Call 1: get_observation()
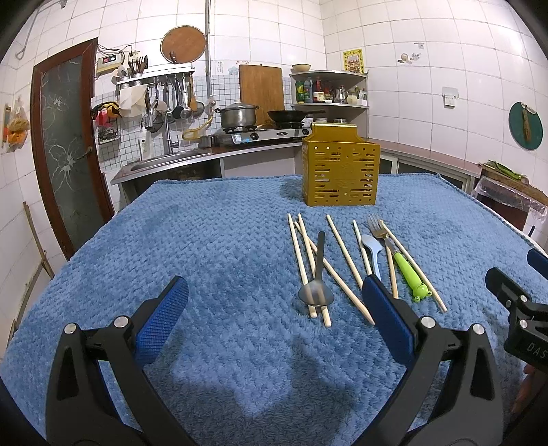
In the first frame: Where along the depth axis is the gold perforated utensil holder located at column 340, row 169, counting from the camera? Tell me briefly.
About 386 millimeters.

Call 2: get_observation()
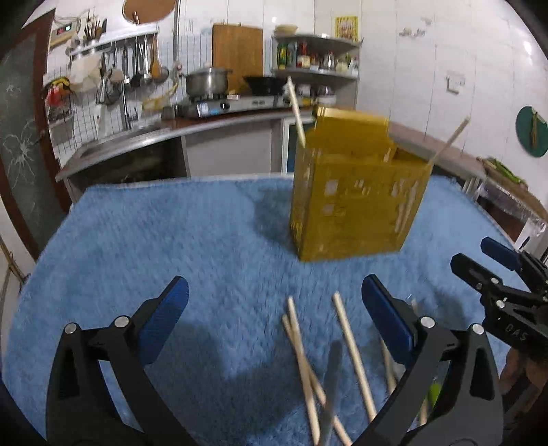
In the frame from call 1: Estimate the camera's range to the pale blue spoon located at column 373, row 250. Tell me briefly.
Close to 263 millimeters.

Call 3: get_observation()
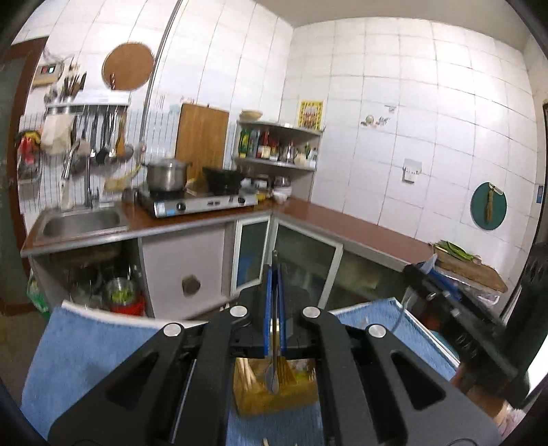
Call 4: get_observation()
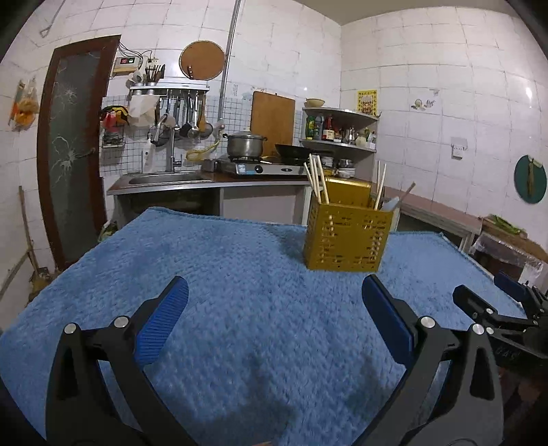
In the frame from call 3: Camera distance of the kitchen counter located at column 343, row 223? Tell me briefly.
About 1427 millimeters from the camera.

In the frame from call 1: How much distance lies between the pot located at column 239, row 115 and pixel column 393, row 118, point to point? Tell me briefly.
It comes to 1346 millimeters.

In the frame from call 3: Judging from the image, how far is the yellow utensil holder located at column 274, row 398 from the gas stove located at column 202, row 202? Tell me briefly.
I get 1030 millimeters.

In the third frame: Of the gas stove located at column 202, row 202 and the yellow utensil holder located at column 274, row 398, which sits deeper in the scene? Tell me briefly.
The farther one is the gas stove.

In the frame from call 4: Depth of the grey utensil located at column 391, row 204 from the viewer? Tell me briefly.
About 359 millimeters.

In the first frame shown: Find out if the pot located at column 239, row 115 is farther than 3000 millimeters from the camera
Nope.

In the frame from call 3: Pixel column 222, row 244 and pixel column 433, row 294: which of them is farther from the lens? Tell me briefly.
Pixel column 222, row 244, by depth.

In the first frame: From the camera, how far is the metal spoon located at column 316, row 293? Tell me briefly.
Estimated at 196 millimeters.

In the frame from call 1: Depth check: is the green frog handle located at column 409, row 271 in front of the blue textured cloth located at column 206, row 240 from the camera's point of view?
Yep.

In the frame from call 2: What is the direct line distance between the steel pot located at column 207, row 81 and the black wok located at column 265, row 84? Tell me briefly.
About 400 millimeters apart.

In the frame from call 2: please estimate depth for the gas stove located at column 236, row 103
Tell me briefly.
973 millimeters.

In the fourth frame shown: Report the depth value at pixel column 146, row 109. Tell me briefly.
Roughly 1053 millimeters.

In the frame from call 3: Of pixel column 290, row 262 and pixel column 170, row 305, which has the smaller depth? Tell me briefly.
Pixel column 170, row 305.

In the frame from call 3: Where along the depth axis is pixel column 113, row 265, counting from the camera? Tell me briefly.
About 1048 millimeters.

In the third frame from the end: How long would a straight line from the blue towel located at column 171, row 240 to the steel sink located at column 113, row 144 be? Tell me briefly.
Looks like 851 millimeters.

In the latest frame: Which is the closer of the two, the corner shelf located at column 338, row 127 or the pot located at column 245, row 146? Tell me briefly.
Looks like the pot.

